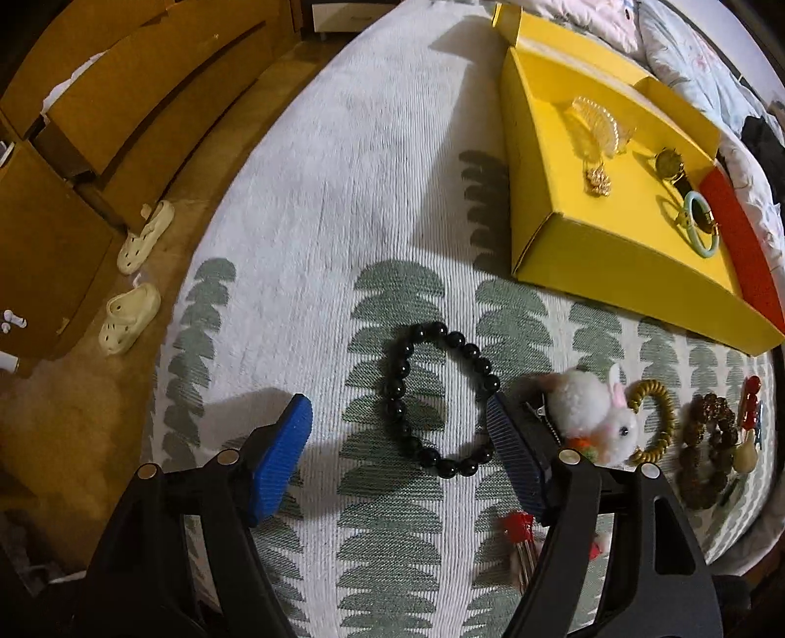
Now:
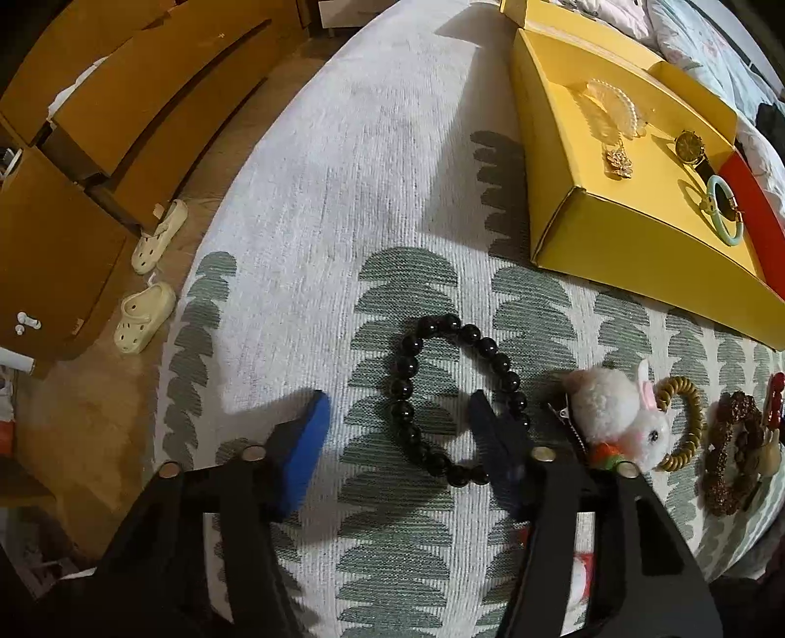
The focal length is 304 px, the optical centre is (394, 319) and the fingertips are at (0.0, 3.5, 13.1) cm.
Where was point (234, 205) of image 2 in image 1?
[232, 212]
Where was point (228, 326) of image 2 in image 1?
[229, 330]
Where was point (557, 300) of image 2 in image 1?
[535, 309]
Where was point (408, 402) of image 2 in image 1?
[401, 401]
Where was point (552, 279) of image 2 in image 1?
[530, 291]
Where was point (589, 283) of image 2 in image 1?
[565, 294]
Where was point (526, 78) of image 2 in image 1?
[514, 98]
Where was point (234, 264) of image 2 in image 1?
[233, 271]
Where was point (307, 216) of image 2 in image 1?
[305, 227]
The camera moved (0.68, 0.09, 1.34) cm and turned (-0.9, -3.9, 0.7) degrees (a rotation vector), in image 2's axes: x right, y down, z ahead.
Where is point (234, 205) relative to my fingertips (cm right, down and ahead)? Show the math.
In image 1: (232, 212)
Lens distortion: large, but it mostly cancels out here
Without the rotation = (232, 212) rotated by (0.9, 3.9, -0.7) degrees = (256, 212)
Shift in x = 256 - 234 = 22 px
Pixels from centre = 256 - 394 = -138 px
Depth = (focal length * move right - pixels from centre * move ahead) / shift = (304 * 0.68 - (-138) * 1.34) / 22 = (206.72 - (-184.92)) / 22 = 391.64 / 22 = 17.8 cm
Right of the camera: about -11.0 cm
Down from the camera: about -7.8 cm
Offset = (right, down, depth) - fingertips = (-11.0, -7.8, 17.8) - (0.0, 3.5, 13.1) = (-11.0, -11.3, 4.7) cm
If I closed now, would that point be between the fingertips? no
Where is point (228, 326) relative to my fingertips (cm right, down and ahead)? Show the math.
In image 1: (229, 330)
Lens distortion: large, but it mostly cancels out here
Without the rotation = (229, 330) rotated by (0.9, 3.9, -0.7) degrees = (255, 327)
Shift in x = 255 - 228 = 27 px
Pixels from centre = 255 - 394 = -139 px
Depth = (focal length * move right - pixels from centre * move ahead) / shift = (304 * 0.68 - (-139) * 1.34) / 27 = (206.72 - (-186.26)) / 27 = 392.98 / 27 = 14.6 cm
Right of the camera: about -8.9 cm
Down from the camera: about 0.4 cm
Offset = (right, down, depth) - fingertips = (-8.9, 0.4, 14.6) - (0.0, 3.5, 13.1) = (-8.9, -3.1, 1.5) cm
If I closed now, would that point be between the fingertips? no
